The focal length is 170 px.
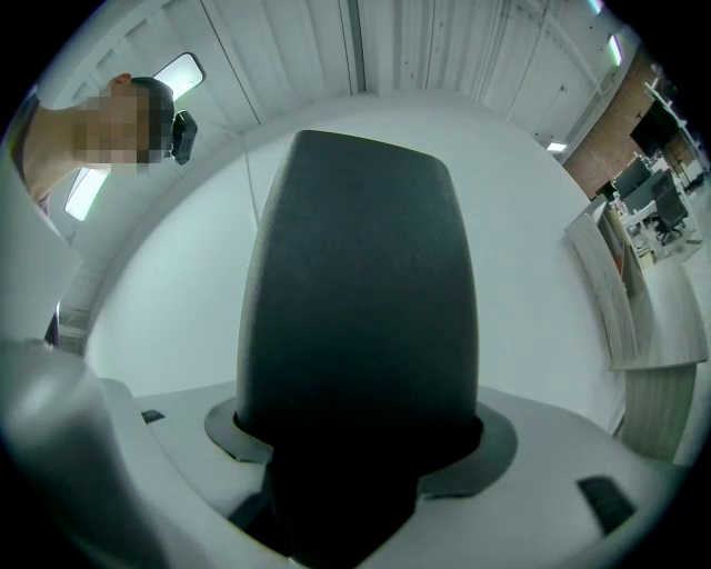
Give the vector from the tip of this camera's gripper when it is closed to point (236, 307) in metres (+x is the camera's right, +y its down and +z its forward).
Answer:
(-0.352, 0.007, 0.332)

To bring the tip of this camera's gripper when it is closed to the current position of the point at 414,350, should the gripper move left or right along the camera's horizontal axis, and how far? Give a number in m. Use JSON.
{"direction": "right", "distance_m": 0.034}

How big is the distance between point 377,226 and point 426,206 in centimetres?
3.5

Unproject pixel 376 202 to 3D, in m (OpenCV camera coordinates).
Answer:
(0.011, -0.046, 0.086)

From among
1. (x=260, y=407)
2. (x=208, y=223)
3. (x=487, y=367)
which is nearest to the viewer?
(x=260, y=407)

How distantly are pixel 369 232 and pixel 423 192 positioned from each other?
1.86 inches

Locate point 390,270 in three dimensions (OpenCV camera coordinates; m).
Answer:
(0.016, -0.008, 0.078)

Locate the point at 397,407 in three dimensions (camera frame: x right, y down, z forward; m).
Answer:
(0.018, 0.053, 0.064)

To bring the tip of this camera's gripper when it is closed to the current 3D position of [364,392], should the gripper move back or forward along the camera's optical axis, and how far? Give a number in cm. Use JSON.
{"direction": "back", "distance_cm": 4.2}

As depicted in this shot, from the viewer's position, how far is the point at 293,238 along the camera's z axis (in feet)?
0.246

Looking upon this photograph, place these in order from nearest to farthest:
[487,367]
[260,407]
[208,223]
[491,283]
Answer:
[260,407], [487,367], [491,283], [208,223]

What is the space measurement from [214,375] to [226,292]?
25.9 centimetres

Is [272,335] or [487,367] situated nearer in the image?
[272,335]

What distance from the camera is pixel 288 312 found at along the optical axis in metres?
0.067

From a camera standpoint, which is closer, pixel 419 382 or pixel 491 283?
pixel 419 382

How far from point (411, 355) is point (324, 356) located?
0.038 meters

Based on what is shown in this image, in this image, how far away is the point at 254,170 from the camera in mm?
614

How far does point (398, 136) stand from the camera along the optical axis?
0.603m

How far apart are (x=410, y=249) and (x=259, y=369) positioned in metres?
0.090

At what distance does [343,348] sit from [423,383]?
4.1cm

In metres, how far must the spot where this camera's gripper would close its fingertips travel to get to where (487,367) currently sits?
0.441

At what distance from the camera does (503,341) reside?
0.352m

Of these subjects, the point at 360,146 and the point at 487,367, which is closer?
the point at 360,146

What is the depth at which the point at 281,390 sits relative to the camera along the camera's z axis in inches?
2.37

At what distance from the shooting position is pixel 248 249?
49.0 centimetres

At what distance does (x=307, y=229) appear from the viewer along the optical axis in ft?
0.252

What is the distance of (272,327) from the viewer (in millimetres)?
65
